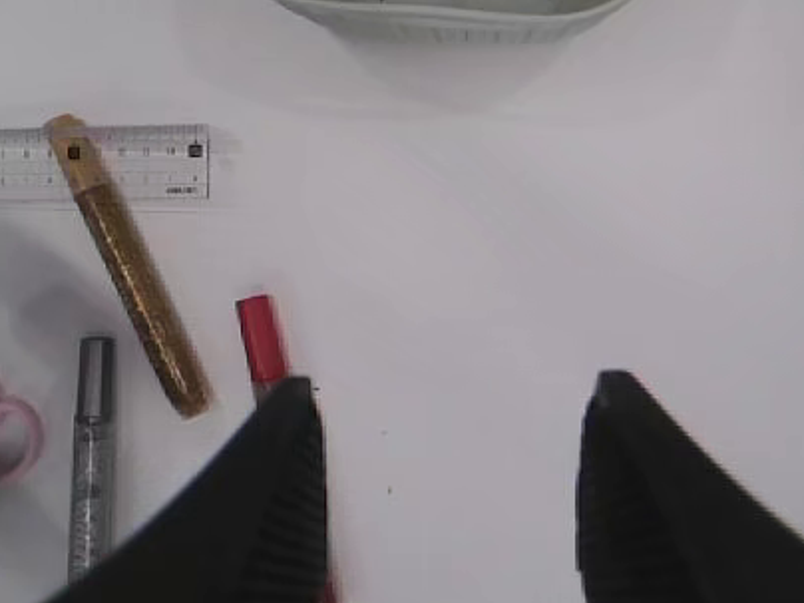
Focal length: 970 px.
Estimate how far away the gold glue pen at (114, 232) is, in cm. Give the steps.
Actual size: about 13.0 cm
Endpoints: (60, 117), (199, 413)
Size in pixels = sqrt((199 - 60)^2 + (413 - 117)^2) = 327 px
Distance = focal length * actual size / size in pixels = 970 * 13.0 / 327 = 38.6 cm
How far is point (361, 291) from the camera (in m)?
0.392
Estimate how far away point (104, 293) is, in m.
0.396
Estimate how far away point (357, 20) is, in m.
0.331
